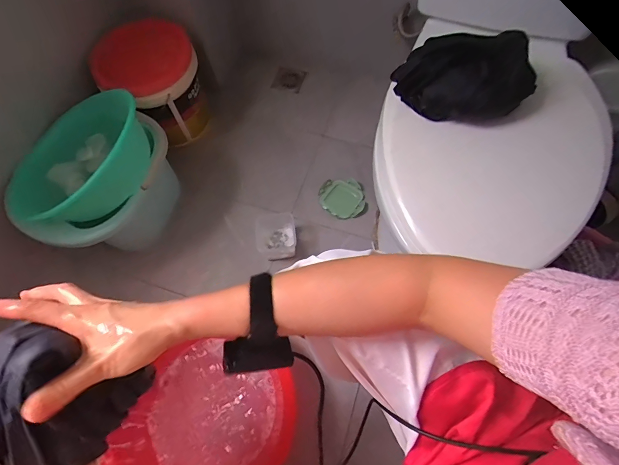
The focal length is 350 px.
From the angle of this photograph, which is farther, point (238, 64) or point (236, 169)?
point (238, 64)

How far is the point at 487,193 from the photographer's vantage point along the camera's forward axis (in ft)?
2.712

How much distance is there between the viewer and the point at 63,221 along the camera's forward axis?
757 millimetres

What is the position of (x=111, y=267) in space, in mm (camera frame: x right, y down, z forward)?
(-539, 94, 941)

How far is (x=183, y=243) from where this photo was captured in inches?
39.62

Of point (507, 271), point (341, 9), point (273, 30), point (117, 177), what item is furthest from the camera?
point (273, 30)

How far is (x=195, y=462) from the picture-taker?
735 millimetres

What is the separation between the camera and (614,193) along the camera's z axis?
863 mm

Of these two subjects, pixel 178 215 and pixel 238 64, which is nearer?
pixel 178 215

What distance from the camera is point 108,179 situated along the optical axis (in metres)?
0.762

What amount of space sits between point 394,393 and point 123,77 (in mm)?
962

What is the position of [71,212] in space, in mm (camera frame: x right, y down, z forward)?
(-520, -43, 756)

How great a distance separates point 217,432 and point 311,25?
116.4 cm

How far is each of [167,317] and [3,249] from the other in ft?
2.538

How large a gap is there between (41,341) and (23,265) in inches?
28.38

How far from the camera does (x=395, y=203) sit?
0.539 m

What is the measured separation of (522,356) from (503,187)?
2.092ft

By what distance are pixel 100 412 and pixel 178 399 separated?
527 millimetres

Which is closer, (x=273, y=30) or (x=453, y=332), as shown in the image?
(x=453, y=332)

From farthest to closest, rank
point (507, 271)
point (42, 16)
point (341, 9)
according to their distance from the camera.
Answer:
point (341, 9) → point (42, 16) → point (507, 271)

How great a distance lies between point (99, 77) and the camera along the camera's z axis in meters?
0.898

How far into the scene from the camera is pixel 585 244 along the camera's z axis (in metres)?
0.738

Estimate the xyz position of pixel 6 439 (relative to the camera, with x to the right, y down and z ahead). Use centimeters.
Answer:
(-24.3, 16.5, 27.7)
